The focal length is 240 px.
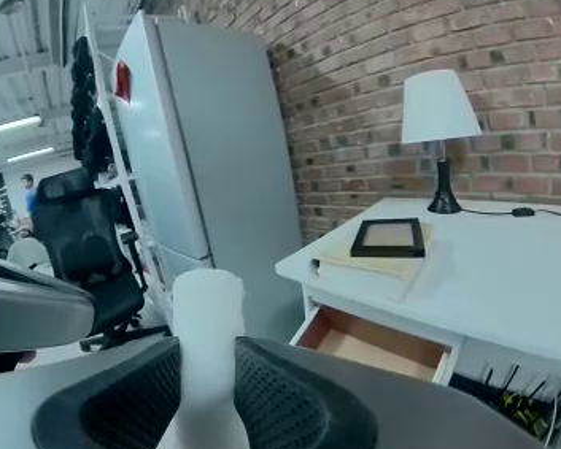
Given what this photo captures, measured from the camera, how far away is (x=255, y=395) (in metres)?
0.090

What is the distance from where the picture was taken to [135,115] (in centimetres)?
75.4

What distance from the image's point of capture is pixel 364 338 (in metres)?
0.551

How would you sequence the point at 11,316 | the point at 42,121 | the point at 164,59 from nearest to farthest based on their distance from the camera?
the point at 11,316
the point at 164,59
the point at 42,121

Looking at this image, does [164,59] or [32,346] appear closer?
[32,346]

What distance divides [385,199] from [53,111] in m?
5.023

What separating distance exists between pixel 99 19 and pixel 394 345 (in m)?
1.794

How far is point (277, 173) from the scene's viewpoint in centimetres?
100.7

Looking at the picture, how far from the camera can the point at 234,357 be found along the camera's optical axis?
0.334 ft

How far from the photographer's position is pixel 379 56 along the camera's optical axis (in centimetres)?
73.4

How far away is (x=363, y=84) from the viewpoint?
0.811 meters

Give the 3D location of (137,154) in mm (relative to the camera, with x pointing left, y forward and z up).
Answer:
(598, 878, 305)

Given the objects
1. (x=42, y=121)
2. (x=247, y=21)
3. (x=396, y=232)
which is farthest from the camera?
(x=42, y=121)

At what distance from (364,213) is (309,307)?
1.196 ft

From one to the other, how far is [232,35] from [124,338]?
65.66 inches

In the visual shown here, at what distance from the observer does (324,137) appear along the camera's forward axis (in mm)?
992

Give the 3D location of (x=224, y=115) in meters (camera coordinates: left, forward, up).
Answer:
(0.183, 0.789, 0.391)

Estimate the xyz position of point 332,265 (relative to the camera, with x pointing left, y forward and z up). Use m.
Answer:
(-0.088, 0.409, -0.068)

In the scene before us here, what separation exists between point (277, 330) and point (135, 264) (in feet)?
2.711

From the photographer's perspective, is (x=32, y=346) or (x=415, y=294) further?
(x=415, y=294)

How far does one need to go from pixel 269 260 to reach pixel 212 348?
92.4 cm

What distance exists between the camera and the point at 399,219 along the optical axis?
0.495 m

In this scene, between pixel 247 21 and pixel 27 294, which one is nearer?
pixel 27 294
